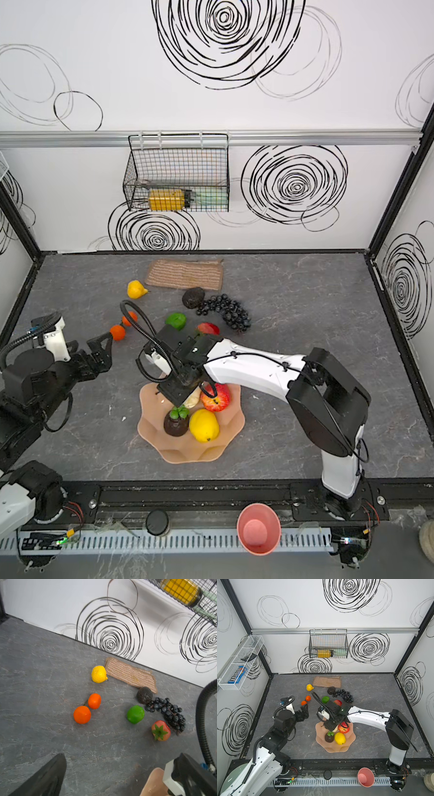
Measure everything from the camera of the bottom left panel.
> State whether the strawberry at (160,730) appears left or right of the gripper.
right
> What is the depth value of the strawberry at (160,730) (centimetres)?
36.7
